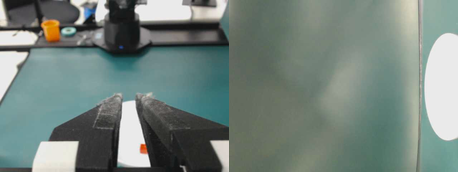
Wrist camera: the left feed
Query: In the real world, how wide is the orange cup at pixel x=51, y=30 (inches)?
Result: Around 2.2 in across.
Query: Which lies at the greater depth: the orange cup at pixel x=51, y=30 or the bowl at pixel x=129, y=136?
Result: Looks like the orange cup.
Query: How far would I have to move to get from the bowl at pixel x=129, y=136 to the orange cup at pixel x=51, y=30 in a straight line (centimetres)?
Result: Roughly 50.3 cm.
